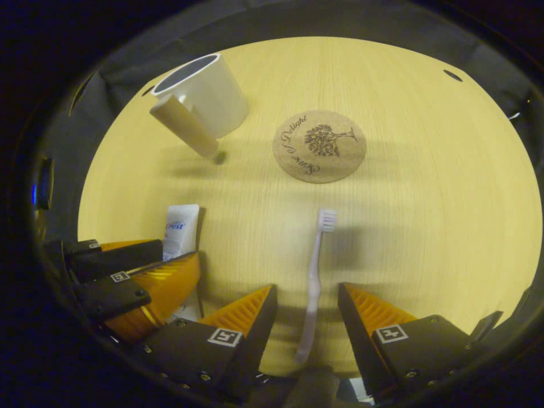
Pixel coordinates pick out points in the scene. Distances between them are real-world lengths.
point-to-point distance the spot at pixel (460, 200)–the spot at pixel (449, 222): 3.1 centimetres
the spot at pixel (460, 200) vs the spot at pixel (157, 141) closest: the spot at pixel (460, 200)
the toothbrush located at (314, 272) camera range: 11.9 centimetres
